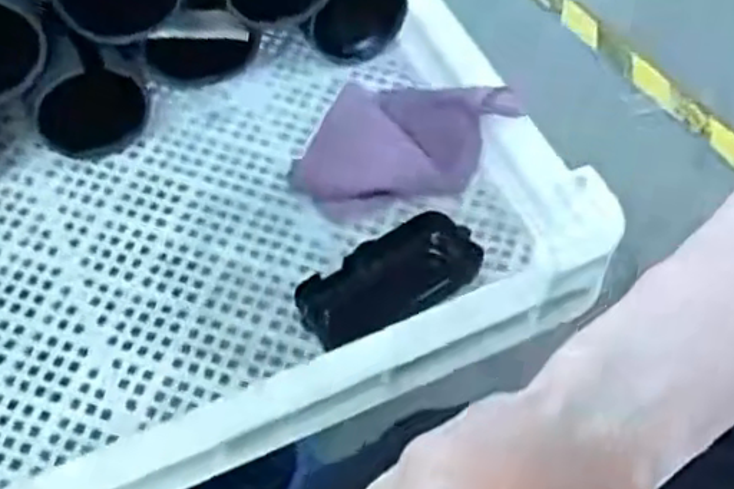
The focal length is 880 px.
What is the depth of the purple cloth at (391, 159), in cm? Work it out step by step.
Opposite edges: (290, 186), (522, 113)
Actual span ~ 15.5 cm
Span in the image = sqrt((522 - 290)**2 + (186 - 113)**2) = 243 px
Distance = focal length * actual span / span in the image = 880 * 15.5 / 243 = 56.1 cm
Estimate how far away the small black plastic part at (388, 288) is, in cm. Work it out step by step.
Opposite edges: (301, 322), (471, 235)
Actual span ~ 11.4 cm
Span in the image = sqrt((471 - 301)**2 + (322 - 235)**2) = 191 px
Distance = focal length * actual span / span in the image = 880 * 11.4 / 191 = 52.5 cm
